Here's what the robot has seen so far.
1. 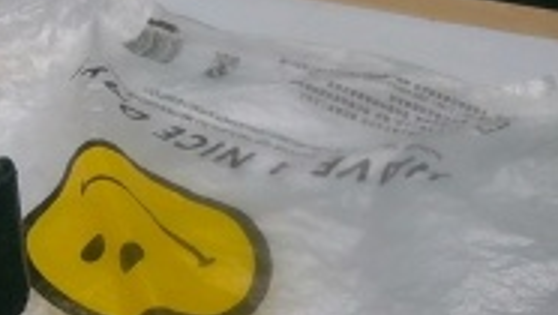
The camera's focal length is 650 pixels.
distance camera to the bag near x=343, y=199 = 278 millimetres
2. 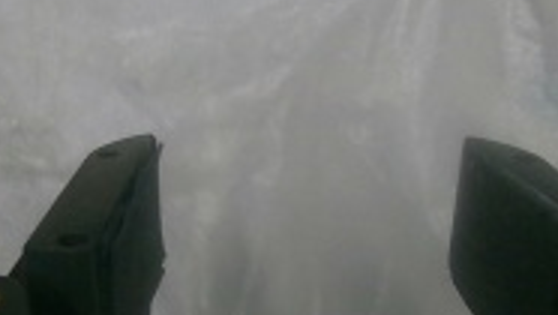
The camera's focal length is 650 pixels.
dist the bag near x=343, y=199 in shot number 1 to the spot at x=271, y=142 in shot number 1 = 52 millimetres
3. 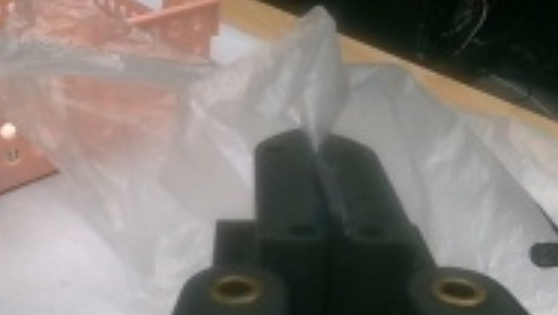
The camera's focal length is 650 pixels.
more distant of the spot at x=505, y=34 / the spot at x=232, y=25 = The spot at x=505, y=34
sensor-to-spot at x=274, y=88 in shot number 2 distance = 142 millimetres
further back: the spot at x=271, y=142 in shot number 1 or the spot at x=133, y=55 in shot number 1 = The spot at x=133, y=55 in shot number 1
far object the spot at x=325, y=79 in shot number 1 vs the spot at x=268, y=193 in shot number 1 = The spot at x=325, y=79 in shot number 1
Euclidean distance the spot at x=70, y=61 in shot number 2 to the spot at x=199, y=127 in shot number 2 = 34 millimetres
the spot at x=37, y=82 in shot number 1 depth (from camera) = 365 millimetres
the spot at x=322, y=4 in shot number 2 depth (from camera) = 154 millimetres
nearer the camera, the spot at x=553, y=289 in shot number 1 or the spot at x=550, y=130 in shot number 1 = The spot at x=553, y=289 in shot number 1
